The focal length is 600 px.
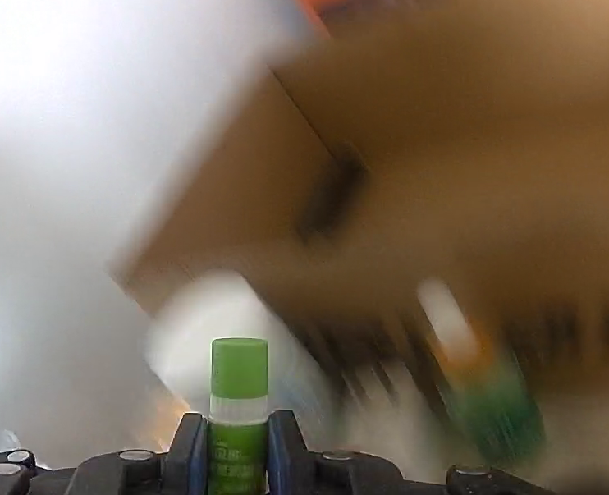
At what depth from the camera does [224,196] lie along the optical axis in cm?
36.2

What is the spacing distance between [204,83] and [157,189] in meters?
0.278

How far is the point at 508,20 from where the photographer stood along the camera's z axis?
0.334 meters

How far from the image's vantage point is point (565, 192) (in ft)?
1.037

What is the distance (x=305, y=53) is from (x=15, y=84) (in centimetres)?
67.4

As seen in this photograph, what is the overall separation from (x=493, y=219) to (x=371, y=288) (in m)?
0.061

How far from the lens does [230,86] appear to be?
1.300 metres

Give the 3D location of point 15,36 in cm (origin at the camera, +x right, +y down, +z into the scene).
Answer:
(-46.2, -35.3, 88.5)

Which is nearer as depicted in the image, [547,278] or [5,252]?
[547,278]

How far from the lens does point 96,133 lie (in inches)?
39.57

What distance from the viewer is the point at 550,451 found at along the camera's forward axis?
0.218m

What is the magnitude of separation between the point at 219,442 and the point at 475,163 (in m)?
0.298

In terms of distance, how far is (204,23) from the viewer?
4.125 feet

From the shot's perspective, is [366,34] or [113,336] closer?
[366,34]

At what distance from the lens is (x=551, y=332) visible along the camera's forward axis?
0.209 meters

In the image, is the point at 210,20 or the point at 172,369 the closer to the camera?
the point at 172,369

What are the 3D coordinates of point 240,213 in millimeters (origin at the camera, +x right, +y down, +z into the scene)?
(-38, -21, 371)
